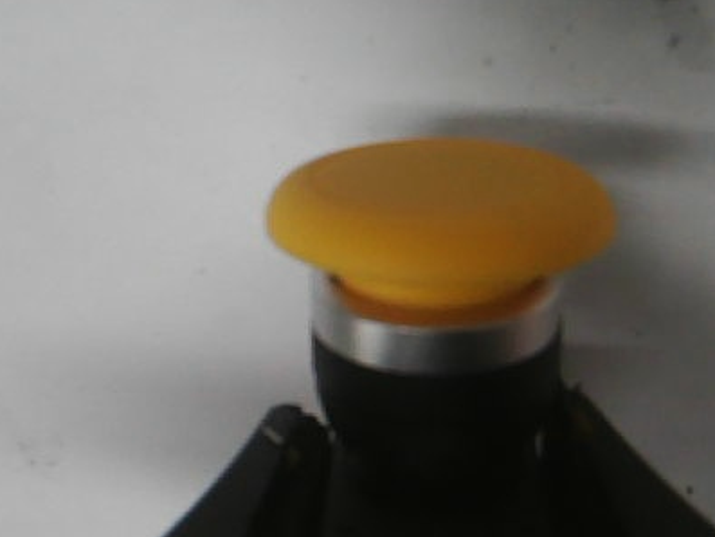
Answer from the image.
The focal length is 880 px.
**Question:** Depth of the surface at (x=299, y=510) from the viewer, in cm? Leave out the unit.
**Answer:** 8.7

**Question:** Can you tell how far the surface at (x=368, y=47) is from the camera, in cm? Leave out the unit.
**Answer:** 13.3

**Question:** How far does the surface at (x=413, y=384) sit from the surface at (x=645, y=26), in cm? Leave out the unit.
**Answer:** 6.6

